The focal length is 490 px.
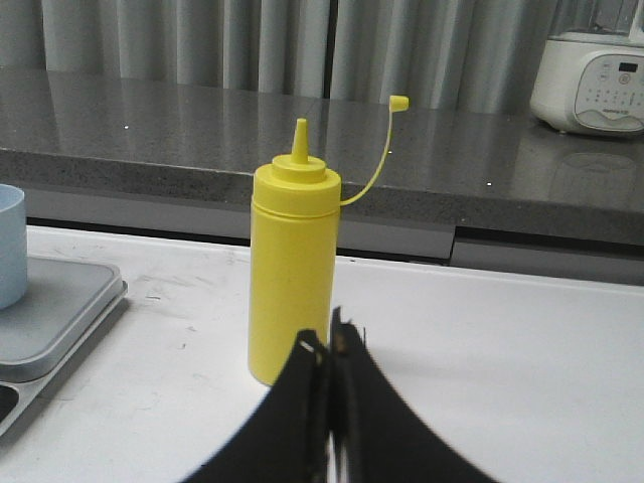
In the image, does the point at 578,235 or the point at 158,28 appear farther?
the point at 158,28

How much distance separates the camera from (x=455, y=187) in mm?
588

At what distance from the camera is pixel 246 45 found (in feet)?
3.749

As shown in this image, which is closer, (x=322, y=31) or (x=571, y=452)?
(x=571, y=452)

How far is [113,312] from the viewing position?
1.512 feet

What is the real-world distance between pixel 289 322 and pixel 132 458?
13.4 cm

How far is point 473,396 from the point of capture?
39.3 cm

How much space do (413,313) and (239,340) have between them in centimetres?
17.7

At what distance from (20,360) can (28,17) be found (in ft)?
3.687

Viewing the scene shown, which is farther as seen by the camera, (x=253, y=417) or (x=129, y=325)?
(x=129, y=325)

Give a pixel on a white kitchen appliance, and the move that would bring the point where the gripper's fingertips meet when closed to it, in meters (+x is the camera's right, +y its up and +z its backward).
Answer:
(595, 69), offset (0.477, 0.310, -0.752)

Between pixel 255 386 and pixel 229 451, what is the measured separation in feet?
1.088

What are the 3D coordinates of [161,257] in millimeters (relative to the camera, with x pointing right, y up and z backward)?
(-180, -31, -568)

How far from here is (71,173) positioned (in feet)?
1.912

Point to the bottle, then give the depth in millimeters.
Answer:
(294, 269), 353 millimeters

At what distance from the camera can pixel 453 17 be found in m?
1.058

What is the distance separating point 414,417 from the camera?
7.6 centimetres

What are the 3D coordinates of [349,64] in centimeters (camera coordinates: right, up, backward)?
(7.0, 37.2, -112.3)

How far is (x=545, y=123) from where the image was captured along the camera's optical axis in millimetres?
1055
